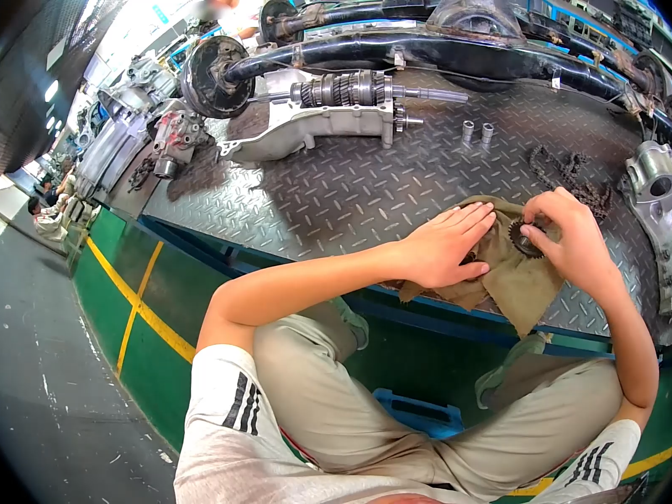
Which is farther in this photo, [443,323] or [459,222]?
[443,323]

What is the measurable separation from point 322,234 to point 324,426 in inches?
12.45

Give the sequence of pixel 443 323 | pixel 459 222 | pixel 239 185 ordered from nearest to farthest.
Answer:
pixel 459 222
pixel 239 185
pixel 443 323

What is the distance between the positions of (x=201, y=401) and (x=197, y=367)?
0.173ft

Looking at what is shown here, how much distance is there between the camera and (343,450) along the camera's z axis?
35.4cm

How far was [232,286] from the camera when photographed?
1.127ft

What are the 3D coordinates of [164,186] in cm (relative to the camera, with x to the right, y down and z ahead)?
(-52.6, -19.8, 64.3)

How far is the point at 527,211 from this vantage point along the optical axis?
0.813 feet

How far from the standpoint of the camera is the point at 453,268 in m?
0.305

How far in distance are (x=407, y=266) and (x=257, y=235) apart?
0.284 meters

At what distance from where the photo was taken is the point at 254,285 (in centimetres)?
32.2

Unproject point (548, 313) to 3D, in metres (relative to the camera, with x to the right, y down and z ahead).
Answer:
(0.299, 0.089, 0.265)

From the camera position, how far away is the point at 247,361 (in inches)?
11.28

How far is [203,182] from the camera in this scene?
58.3 cm

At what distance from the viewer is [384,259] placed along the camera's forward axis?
0.296 m

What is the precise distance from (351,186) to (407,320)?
490 millimetres

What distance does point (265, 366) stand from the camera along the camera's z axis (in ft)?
1.057

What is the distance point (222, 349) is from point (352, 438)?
27.8 cm

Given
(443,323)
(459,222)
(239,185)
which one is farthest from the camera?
(443,323)

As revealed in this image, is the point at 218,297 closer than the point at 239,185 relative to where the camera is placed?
Yes

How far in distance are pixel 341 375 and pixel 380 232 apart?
0.237 m

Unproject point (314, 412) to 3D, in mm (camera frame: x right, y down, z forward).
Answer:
(-34, 245, 340)
